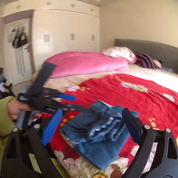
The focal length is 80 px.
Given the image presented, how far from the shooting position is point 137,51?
1.742m

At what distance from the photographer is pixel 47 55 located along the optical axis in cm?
193.9

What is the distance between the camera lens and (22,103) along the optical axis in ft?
0.473

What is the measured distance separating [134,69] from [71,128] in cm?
113.9

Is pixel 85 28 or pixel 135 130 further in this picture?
pixel 85 28

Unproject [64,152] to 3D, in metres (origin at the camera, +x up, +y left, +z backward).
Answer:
(-0.197, 0.077, -0.199)

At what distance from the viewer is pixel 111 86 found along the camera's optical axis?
0.516 m

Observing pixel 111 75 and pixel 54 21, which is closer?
pixel 111 75

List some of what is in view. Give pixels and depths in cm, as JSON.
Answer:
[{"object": "white wardrobe", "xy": [66, 30], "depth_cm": 194.1}]

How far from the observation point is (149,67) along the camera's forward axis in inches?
47.10

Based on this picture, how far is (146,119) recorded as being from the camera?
267mm

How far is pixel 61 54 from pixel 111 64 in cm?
60.1

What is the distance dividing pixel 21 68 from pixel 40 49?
91.6 centimetres

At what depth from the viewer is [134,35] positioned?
1772 millimetres

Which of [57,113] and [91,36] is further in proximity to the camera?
[91,36]

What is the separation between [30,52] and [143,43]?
10.229 feet

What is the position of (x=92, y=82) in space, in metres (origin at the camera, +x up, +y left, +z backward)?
(0.046, -0.025, -0.569)

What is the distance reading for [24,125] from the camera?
173mm
